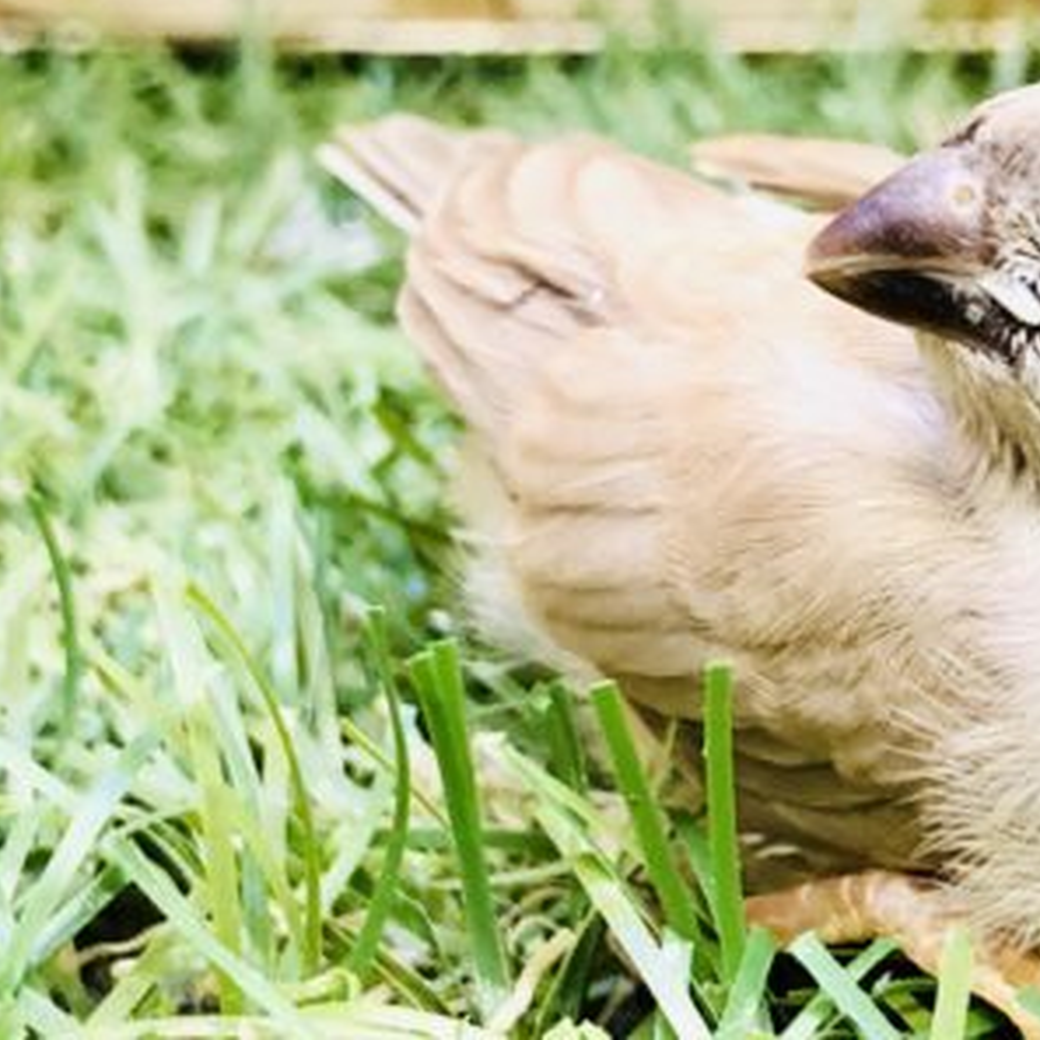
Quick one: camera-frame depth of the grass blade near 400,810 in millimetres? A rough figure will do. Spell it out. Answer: one hundred twenty-two millimetres
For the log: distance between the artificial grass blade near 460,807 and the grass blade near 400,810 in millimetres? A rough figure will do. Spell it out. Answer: three millimetres
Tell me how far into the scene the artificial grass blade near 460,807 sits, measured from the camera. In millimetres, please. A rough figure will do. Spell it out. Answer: one hundred twenty millimetres
